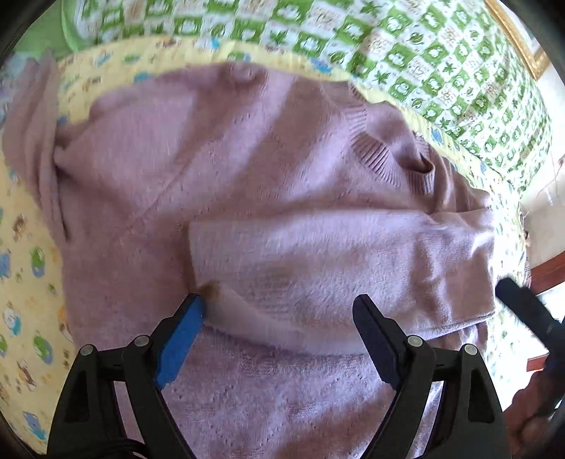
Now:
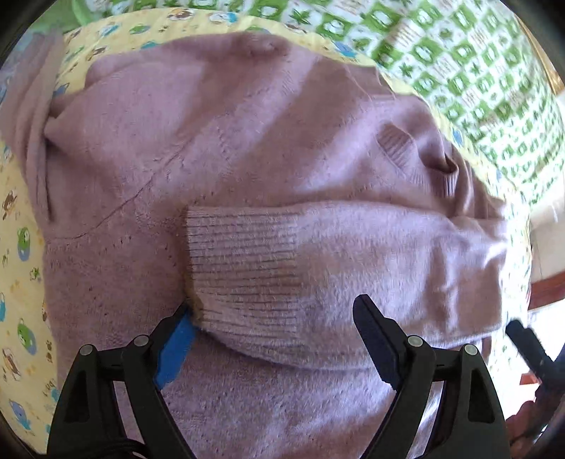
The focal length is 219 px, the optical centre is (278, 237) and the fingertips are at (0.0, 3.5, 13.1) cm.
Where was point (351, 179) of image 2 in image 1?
[330, 188]
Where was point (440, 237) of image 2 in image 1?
[421, 233]
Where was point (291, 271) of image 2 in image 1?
[280, 271]
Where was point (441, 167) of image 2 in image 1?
[418, 167]
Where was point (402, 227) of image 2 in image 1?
[382, 226]
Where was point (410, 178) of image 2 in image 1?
[387, 181]
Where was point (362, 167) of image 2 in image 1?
[339, 176]
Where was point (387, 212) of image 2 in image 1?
[367, 214]
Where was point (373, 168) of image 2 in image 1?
[350, 176]
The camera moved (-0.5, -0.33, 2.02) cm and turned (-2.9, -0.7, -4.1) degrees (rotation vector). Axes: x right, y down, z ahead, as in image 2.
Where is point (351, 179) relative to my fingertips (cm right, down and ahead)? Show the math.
In image 1: (330, 188)
Lens distortion: too large to triangulate
Estimated depth ~ 13.7 cm
Right of the camera ~ 4.9 cm
Down from the camera ~ -3.9 cm
From the fingertips = (right, down, depth) - fingertips = (4.9, -3.9, 13.7) - (0.0, 3.5, 13.1) = (4.9, -7.4, 0.6) cm
Is that point where the fingertips would close? no
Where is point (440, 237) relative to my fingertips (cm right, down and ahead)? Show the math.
In image 1: (421, 233)
Lens distortion: too large to triangulate
Estimated depth ~ 15.6 cm
Right of the camera ~ 14.4 cm
Down from the camera ~ 0.0 cm
From the fingertips = (right, down, depth) - fingertips = (14.4, 0.0, 15.6) - (0.0, 3.5, 13.1) = (14.4, -3.5, 2.5) cm
Is that point where the fingertips would close? no
